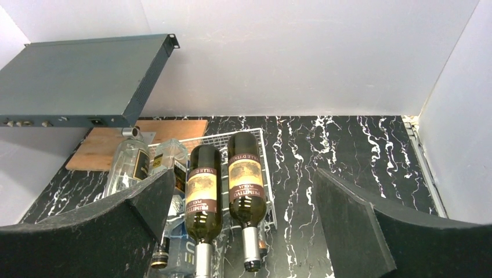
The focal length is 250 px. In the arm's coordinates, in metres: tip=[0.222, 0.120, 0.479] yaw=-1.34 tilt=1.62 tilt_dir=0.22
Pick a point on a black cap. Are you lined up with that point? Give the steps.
Black cap: at (253, 264)
Where the gripper would land if it went straight down: below the image
Offset right in the image ≈ -0.030 m
Offset up in the image ≈ 0.044 m
Image right, in the arm's axes = (cos(yaw), sin(yaw)) = (cos(-1.34), sin(-1.34)) = (0.229, -0.973)
Image up, in the arm's axes = (-sin(yaw), cos(yaw)) = (0.973, 0.229)
Move = offset right × image right + offset up × image up = -0.030 × (0.229, -0.973) + 0.044 × (0.973, 0.229) = (0.036, 0.039) m
Goal = tip + move = (0.222, 0.120) + (0.036, 0.039) = (0.258, 0.159) m
Length of the move = √(0.036² + 0.039²) = 0.053 m
Lined up (within 0.02 m)? 0.053 ≥ 0.02, so no
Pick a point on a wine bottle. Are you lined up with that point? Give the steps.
Wine bottle: at (246, 190)
Where the gripper would land if it went straight down: below the image
Offset right in the image ≈ -0.035 m
Offset up in the image ≈ 0.170 m
Image right, in the arm's axes = (cos(yaw), sin(yaw)) = (cos(-1.34), sin(-1.34)) = (0.229, -0.973)
Image up, in the arm's axes = (-sin(yaw), cos(yaw)) = (0.973, 0.229)
Move = offset right × image right + offset up × image up = -0.035 × (0.229, -0.973) + 0.170 × (0.973, 0.229) = (0.157, 0.073) m
Goal = tip + move = (0.222, 0.120) + (0.157, 0.073) = (0.379, 0.193) m
Length of the move = √(0.157² + 0.073²) = 0.173 m
Lined up (within 0.02 m)? 0.173 ≥ 0.02, so no
